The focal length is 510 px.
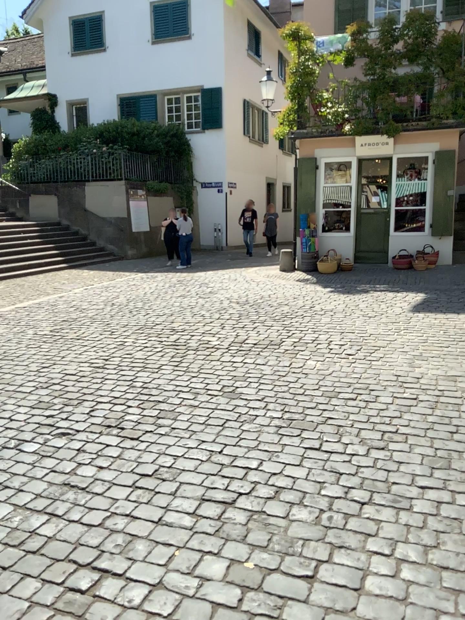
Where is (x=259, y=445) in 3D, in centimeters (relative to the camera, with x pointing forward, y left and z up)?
(331, -17, -88)

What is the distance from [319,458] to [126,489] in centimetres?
115

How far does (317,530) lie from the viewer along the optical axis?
2.45 m

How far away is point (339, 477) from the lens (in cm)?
289

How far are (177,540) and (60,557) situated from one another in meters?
0.53

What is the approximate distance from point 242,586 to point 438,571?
0.83 m

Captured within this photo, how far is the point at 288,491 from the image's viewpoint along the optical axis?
2770mm

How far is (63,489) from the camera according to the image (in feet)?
9.55

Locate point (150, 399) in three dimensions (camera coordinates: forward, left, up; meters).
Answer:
(4.25, 0.69, -0.76)

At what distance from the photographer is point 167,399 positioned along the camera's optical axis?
4.23 metres

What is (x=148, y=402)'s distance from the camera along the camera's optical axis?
4.21 metres

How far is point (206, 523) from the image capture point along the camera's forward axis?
255cm

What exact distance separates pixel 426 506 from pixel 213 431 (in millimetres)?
1503

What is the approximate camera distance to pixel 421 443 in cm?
326

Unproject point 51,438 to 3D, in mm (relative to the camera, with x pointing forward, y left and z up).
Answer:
(3580, 1271, -906)

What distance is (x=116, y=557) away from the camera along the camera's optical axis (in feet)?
7.64
